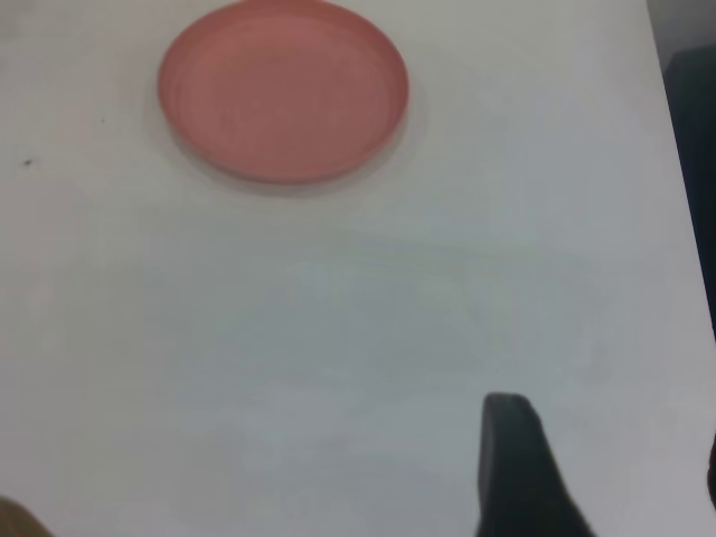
What's the spatial distance between the spot at (364, 168) and the spot at (464, 182)?
A. 8.1 centimeters
B. 11.9 centimeters
C. 5.6 centimeters
Answer: A.
how far away is the spot at (564, 267) from the camera in this shot
A. 50.8 centimeters
B. 102.1 centimeters
C. 205.2 centimeters
Answer: A.
Give me the range from the camera to the spot at (464, 182).
A. 54.5 centimeters
B. 32.3 centimeters
Answer: A.
Out of the spot at (382, 292) and the spot at (351, 57), which one is the farther away?
A. the spot at (382, 292)
B. the spot at (351, 57)
Answer: B.
How far does the camera sit from the spot at (151, 215)?
A. 23.3 centimeters
B. 51.1 centimeters
C. 10.7 centimeters
D. 4.9 centimeters
Answer: B.
For this photo, is the spot at (364, 168) or the spot at (613, 417) closer to the camera?
A. the spot at (364, 168)
B. the spot at (613, 417)
Answer: B.
